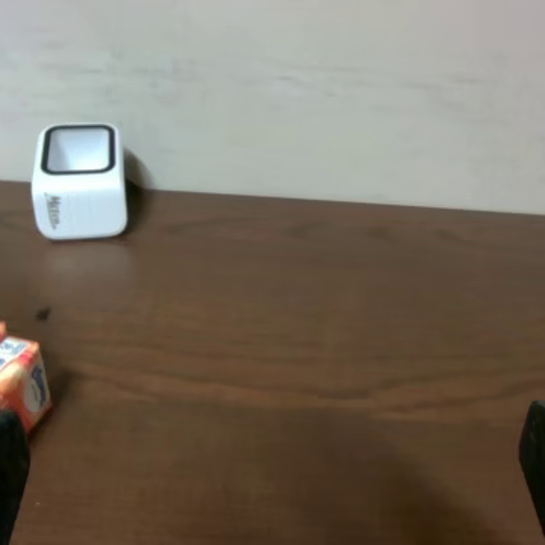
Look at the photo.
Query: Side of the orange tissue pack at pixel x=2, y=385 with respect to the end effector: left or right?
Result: Hmm, left.
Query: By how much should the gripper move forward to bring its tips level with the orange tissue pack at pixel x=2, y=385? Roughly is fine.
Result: Around 14 centimetres to go.
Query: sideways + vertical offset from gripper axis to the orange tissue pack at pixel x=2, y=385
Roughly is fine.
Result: It's 14 centimetres to the left and 9 centimetres down.
